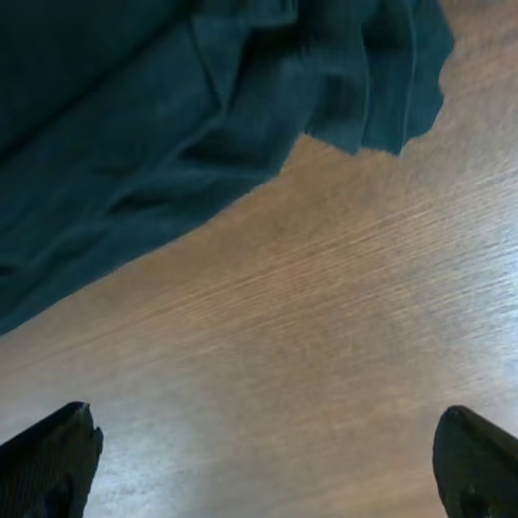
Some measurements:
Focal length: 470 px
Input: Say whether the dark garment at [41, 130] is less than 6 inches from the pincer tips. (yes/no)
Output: No.
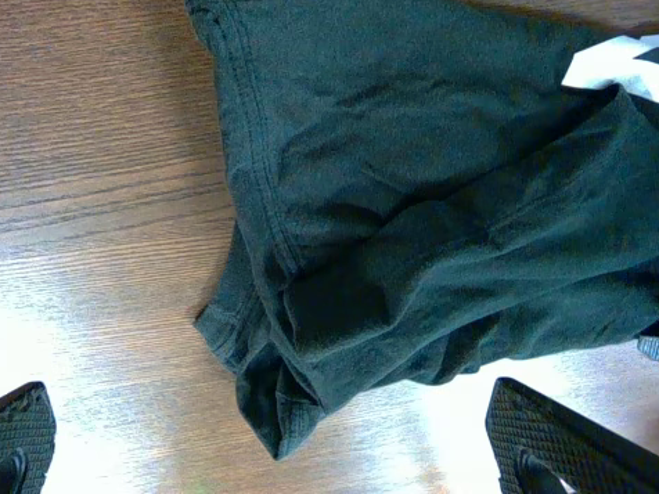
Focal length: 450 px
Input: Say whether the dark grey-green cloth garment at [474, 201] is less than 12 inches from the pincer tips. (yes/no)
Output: Yes.
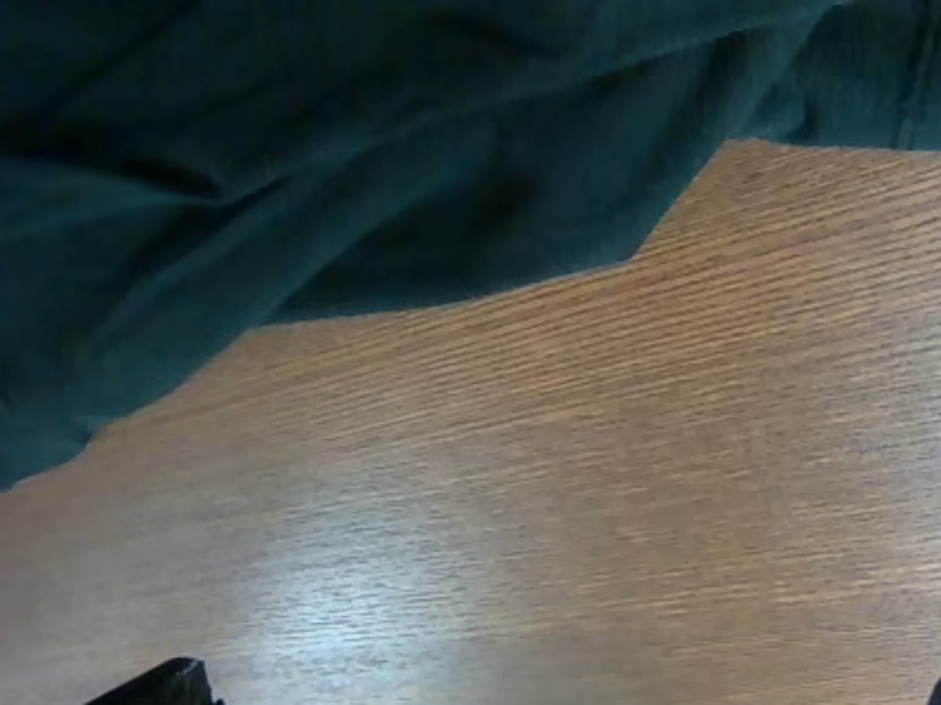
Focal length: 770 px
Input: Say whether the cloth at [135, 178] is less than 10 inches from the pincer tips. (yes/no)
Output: Yes.
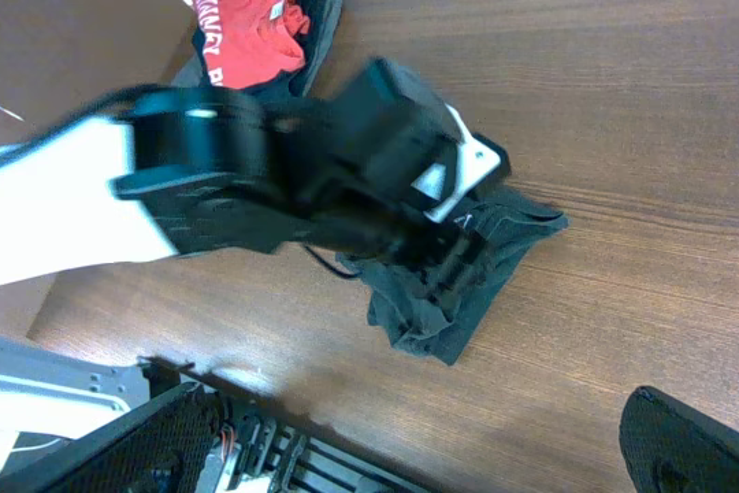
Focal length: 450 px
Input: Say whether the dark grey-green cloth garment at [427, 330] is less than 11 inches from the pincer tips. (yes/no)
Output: No.
